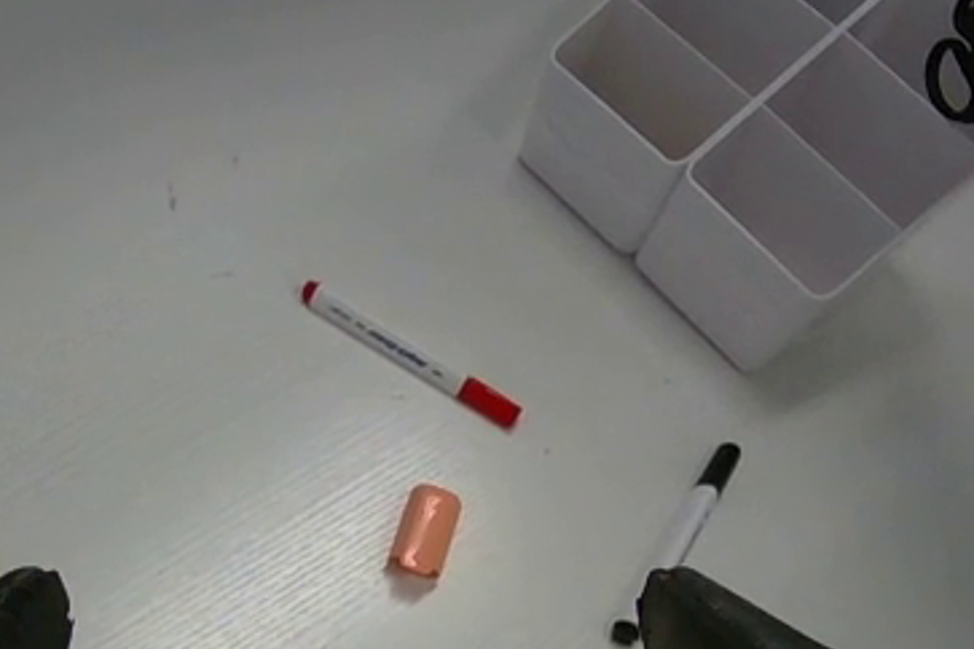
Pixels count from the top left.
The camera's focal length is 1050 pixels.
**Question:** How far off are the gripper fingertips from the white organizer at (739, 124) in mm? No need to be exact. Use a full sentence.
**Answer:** Measured from the fingertips, the white organizer at (739, 124) is 434 mm away.

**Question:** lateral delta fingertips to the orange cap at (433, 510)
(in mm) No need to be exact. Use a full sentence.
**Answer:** The TCP must translate sideways to align with the orange cap at (433, 510), by 25 mm right.

